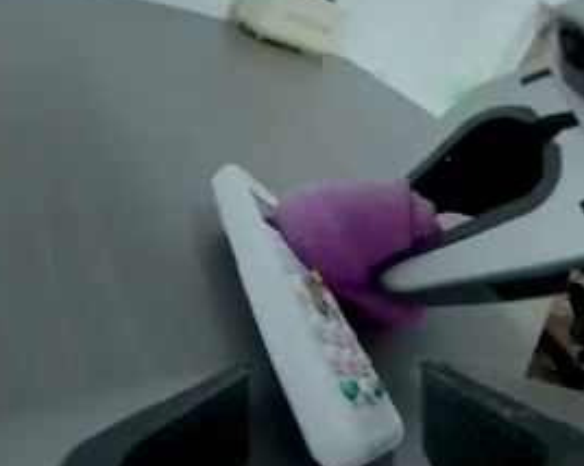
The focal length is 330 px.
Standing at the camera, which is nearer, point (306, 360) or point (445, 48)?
point (306, 360)

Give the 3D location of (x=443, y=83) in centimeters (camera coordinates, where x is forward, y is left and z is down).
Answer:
(132.6, -69.4, -69.0)

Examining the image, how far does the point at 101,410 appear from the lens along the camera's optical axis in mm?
84

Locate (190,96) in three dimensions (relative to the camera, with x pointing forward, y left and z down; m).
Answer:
(0.265, 0.089, -0.116)

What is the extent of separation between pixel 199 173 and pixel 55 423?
5.62 inches

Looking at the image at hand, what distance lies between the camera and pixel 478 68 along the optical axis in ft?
4.268

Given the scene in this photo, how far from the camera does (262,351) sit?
4.74 inches

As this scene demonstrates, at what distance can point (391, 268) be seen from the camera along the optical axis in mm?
126

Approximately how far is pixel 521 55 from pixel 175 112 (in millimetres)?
1833

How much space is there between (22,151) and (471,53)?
1.712 m

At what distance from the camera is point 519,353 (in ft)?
0.581

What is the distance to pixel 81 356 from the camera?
0.304 ft

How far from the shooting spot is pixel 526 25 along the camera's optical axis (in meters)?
1.164

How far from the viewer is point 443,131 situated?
135 millimetres

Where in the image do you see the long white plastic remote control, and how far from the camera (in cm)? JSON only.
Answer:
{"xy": [306, 332], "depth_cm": 9.9}

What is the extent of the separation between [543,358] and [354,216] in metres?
1.828

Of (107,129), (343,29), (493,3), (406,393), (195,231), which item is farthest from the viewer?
(493,3)

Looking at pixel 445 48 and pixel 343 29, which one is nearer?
pixel 343 29
